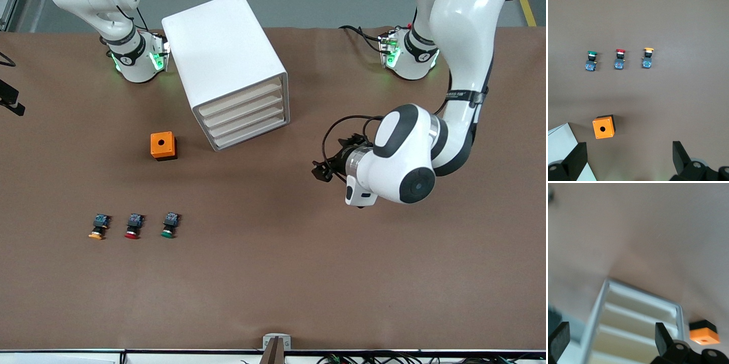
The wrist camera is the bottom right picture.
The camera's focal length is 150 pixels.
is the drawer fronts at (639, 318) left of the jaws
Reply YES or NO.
NO

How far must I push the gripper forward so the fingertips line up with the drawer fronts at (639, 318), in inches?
11.0 inches

